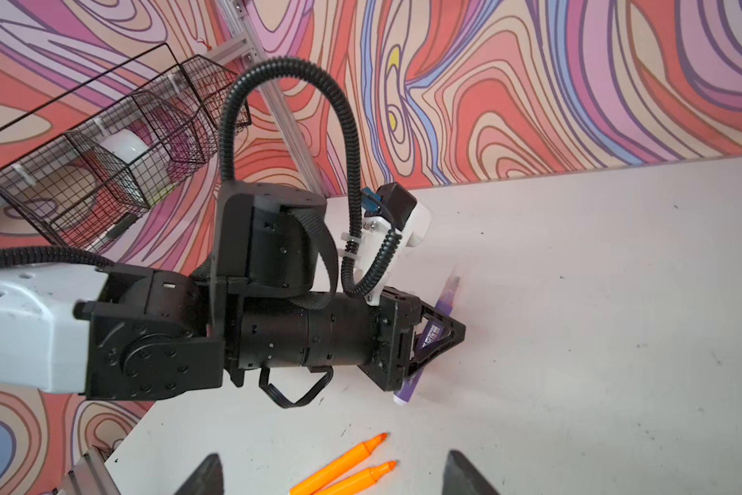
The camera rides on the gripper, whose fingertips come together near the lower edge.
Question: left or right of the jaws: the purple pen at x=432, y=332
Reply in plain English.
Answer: In the photo, the purple pen at x=432, y=332 is found to the right of the gripper.

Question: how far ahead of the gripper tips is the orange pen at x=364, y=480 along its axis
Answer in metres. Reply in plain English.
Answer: Along the tool axis, the orange pen at x=364, y=480 sits beyond the tool tip by 0.152 metres.

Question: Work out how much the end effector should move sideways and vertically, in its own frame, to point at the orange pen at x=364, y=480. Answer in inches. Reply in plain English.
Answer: In the gripper's frame, pointing the fingers straight at the orange pen at x=364, y=480 calls for a shift of 1.3 inches right and 9.0 inches down.

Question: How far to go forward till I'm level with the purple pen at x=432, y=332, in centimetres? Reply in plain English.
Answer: In the pointing direction, the distance still to close between the jaws and the purple pen at x=432, y=332 is 18.9 centimetres.

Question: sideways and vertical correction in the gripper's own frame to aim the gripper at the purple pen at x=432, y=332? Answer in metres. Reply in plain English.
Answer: In the gripper's frame, pointing the fingers straight at the purple pen at x=432, y=332 calls for a shift of 0.091 metres right and 0.083 metres down.

